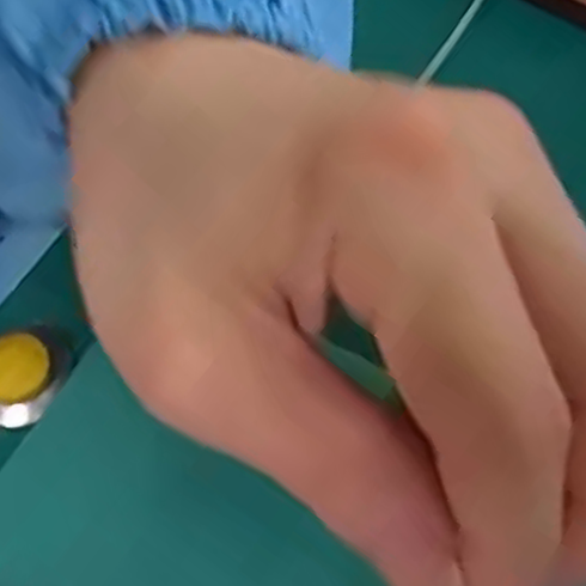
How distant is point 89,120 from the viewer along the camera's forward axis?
0.513 ft

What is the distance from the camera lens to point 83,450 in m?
0.20

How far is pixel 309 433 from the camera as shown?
0.14 metres

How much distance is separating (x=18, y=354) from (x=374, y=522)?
104mm

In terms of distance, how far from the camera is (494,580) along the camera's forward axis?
0.431 feet

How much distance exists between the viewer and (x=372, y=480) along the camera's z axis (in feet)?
0.47

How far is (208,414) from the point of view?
0.15 m

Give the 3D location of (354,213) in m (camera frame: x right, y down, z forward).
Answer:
(0.009, -0.011, 0.119)

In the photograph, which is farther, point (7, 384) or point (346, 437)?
point (7, 384)

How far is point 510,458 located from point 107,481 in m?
0.10

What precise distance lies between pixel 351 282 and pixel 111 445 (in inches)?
3.73

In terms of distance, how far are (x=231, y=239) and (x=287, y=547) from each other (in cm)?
8.2

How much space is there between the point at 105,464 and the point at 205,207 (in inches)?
3.46

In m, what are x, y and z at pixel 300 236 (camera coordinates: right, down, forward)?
(0.001, -0.008, 0.124)

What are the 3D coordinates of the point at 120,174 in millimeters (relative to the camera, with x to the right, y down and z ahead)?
(-29, -20, 142)

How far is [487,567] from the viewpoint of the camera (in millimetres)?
131

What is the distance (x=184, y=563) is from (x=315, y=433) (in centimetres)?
6.3

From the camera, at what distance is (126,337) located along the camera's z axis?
0.15 m

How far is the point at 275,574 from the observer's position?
0.19m
